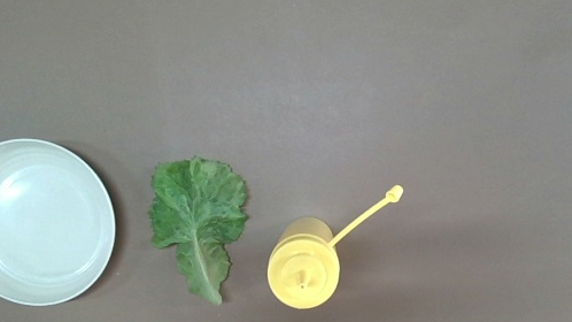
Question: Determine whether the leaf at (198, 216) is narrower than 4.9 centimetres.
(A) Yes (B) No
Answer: (B) No

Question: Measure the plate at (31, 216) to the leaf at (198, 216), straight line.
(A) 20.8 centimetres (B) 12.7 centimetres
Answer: (A) 20.8 centimetres

